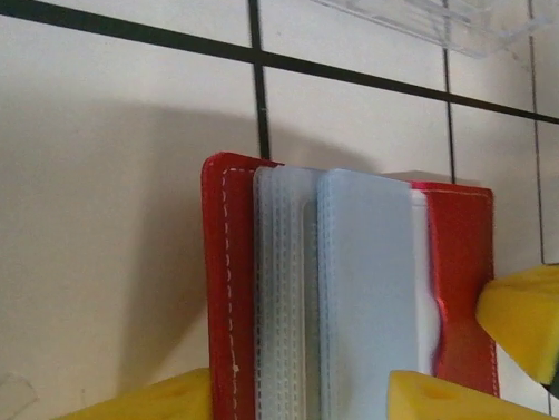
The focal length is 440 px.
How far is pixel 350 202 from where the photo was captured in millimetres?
106

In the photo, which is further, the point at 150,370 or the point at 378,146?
the point at 378,146

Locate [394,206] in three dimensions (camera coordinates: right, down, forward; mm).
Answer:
(32, -1, 120)

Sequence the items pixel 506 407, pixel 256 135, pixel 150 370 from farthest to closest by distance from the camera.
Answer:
pixel 256 135
pixel 150 370
pixel 506 407

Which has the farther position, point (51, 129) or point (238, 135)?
point (238, 135)

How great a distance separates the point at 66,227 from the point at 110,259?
0.034 ft

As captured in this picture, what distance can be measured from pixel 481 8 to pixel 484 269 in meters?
0.12

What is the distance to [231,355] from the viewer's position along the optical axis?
90mm

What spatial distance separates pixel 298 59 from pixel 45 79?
68 millimetres

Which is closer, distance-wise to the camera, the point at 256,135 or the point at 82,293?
the point at 82,293

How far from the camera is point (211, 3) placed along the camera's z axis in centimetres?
10.8

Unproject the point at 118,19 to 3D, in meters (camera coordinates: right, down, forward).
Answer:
(-0.033, -0.039, 0.094)

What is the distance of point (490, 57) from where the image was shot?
20.9 centimetres

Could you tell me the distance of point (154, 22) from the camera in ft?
0.32

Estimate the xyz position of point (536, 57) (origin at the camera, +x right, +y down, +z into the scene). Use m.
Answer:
(0.148, -0.088, 0.249)

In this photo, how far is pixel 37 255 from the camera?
0.08 meters

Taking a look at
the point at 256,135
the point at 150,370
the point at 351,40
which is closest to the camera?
the point at 150,370

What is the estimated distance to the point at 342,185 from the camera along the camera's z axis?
0.10m

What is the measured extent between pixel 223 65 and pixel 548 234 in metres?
0.23

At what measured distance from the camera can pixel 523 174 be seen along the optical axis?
0.23 m

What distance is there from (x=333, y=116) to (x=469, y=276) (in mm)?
87

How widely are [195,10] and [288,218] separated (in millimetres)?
54

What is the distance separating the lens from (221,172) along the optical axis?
0.09 metres
